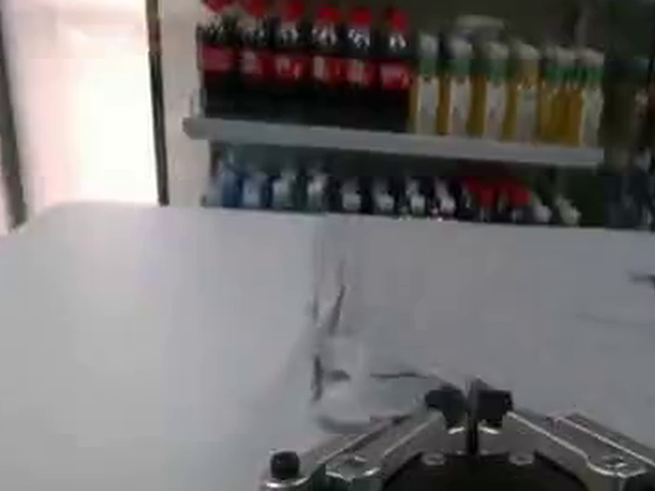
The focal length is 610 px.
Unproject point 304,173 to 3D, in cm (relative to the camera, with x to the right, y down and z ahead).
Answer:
(-4.7, -16.8, 146.0)

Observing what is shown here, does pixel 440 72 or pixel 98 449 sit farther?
pixel 440 72

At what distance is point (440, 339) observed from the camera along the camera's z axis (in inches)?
14.57

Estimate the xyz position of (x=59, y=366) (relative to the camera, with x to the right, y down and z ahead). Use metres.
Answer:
(-0.135, 0.063, 0.339)

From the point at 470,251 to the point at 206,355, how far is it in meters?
0.246

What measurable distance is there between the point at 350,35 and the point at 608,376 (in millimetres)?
1048

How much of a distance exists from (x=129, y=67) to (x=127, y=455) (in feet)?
5.891

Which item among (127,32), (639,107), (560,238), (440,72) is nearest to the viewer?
(560,238)

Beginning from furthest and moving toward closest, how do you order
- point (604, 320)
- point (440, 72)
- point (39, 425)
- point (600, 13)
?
point (600, 13)
point (440, 72)
point (604, 320)
point (39, 425)

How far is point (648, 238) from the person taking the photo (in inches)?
21.54

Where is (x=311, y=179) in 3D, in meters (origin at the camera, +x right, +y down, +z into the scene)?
(-0.029, -0.150, 1.408)

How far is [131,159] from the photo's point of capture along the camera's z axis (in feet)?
6.559

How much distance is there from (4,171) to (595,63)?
1.715 m

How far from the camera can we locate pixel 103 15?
1.848 m

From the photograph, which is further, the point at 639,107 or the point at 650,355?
the point at 639,107

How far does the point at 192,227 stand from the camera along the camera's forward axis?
535mm

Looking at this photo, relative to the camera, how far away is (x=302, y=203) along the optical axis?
53.32 inches

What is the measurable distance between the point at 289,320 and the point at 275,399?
3.20 inches

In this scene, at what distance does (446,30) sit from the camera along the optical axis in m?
1.517

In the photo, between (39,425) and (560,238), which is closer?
(39,425)

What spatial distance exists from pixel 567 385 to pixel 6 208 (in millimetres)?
2071

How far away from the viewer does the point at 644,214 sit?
3.865ft

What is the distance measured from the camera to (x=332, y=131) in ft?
4.123
